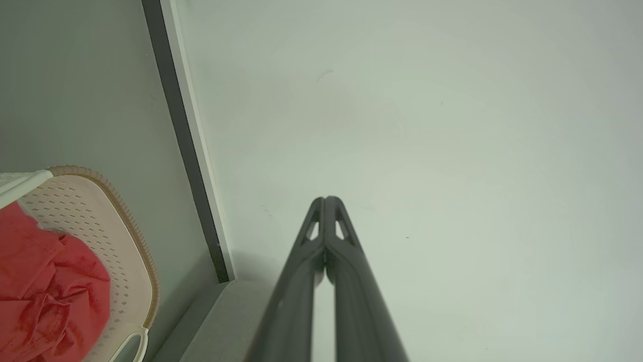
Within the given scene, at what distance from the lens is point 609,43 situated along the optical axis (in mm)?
247

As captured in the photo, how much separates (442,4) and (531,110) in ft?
0.482

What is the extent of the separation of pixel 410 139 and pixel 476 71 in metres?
0.097

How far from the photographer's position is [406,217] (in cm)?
37.3

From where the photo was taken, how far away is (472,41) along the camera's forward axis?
28.1 centimetres

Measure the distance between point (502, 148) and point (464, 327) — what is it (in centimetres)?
29.6

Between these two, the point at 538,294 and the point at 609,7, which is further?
the point at 538,294

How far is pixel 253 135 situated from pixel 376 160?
0.181 metres

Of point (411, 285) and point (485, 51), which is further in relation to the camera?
point (411, 285)

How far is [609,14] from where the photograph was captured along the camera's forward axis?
9.45 inches

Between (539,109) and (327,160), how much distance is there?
0.817ft

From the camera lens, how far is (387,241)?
396mm

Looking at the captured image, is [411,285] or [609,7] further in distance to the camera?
[411,285]

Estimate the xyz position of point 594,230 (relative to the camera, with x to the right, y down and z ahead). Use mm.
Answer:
(333, 60, 308)

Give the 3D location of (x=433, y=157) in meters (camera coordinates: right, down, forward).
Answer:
(0.139, -0.029, 0.334)

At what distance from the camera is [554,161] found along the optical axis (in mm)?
297

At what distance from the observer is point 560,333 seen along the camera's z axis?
14.46 inches

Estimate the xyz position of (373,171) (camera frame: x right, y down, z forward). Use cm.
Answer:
(7.0, -1.2, 36.3)

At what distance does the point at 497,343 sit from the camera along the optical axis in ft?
1.333

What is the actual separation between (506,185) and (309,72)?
10.95 inches

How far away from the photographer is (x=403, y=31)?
297 mm
